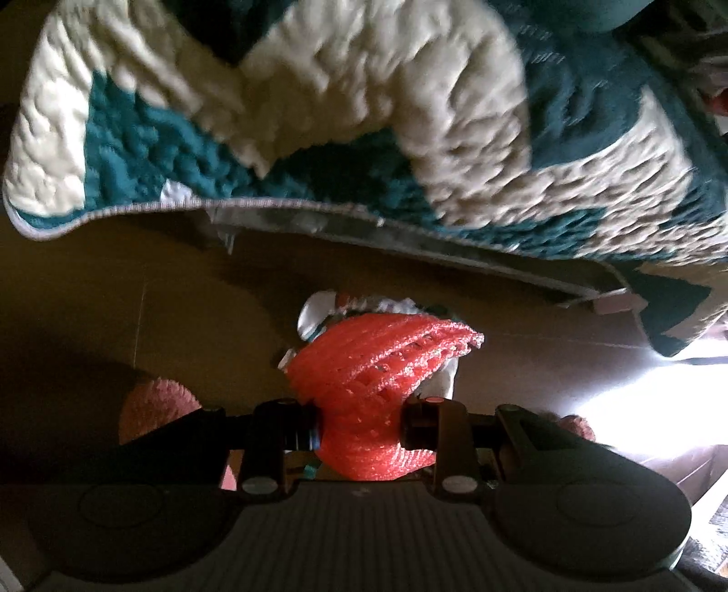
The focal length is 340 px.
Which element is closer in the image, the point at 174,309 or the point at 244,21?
the point at 244,21

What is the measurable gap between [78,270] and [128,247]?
9.3 centimetres

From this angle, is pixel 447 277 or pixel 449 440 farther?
pixel 447 277

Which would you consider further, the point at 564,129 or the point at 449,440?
the point at 564,129

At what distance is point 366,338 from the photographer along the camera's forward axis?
0.408 feet

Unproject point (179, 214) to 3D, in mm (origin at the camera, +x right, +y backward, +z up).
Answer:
(-248, -411, 122)

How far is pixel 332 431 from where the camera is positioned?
0.111 metres

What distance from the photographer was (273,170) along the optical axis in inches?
7.81

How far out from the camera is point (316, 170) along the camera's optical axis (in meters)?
0.188

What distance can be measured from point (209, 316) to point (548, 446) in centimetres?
41.0

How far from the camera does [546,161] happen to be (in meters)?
0.129

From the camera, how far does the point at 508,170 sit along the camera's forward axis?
0.140 meters

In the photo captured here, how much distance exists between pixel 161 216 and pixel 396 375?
1.426 ft

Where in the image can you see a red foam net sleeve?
[378,378]

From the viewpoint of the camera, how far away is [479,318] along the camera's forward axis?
1.602 ft

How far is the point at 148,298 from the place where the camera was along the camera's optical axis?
0.388m

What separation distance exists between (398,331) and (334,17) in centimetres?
11.5

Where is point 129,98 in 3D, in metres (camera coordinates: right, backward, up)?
(-0.109, -0.112, 0.097)
